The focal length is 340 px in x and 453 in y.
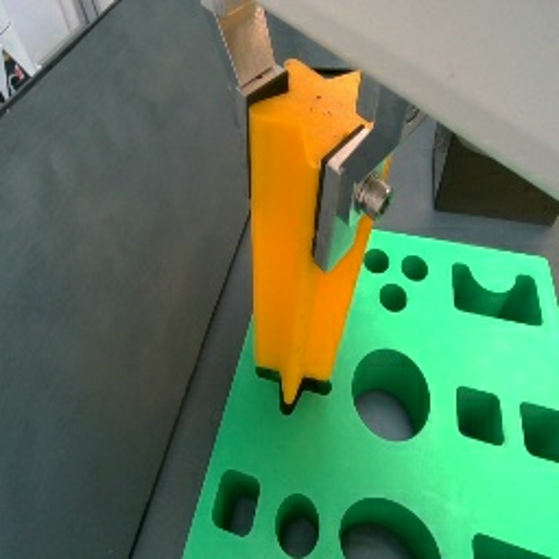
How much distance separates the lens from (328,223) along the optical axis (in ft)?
0.434

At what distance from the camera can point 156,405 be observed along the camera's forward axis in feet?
0.931

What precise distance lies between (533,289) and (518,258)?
0.074ft

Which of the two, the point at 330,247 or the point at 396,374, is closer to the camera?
the point at 330,247

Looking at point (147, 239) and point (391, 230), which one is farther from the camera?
point (391, 230)

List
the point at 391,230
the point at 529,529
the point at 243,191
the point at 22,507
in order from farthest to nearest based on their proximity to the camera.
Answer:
the point at 243,191
the point at 391,230
the point at 22,507
the point at 529,529

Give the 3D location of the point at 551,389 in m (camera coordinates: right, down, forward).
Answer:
(0.187, 0.054, 0.228)

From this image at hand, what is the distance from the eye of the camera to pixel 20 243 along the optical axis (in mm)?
244

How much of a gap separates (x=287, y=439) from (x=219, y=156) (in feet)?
0.854

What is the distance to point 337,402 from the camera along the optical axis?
9.39 inches

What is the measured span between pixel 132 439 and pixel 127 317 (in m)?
0.074

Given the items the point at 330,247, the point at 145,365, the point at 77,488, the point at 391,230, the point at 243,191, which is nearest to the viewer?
the point at 330,247

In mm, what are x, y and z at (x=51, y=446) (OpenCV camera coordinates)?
(-150, 84, 229)

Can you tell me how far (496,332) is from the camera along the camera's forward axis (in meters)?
0.252

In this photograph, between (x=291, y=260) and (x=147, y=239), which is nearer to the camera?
(x=291, y=260)

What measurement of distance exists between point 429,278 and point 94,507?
0.936ft

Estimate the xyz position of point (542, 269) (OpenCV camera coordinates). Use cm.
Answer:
(21.9, -0.8, 27.5)

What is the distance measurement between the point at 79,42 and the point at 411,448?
375 mm

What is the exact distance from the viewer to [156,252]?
1.034ft

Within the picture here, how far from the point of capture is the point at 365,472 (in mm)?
214

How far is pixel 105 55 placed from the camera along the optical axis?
32.5cm

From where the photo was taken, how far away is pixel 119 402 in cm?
26.5

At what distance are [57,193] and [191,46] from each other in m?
0.219
